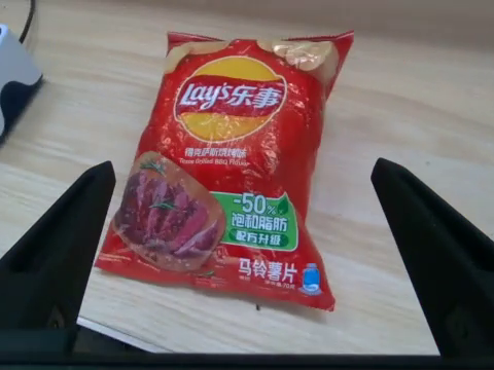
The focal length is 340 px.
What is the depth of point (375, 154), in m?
0.317
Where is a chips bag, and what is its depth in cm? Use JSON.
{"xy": [233, 163], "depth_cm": 23.6}
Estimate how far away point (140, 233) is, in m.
0.252
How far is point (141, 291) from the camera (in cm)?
27.2
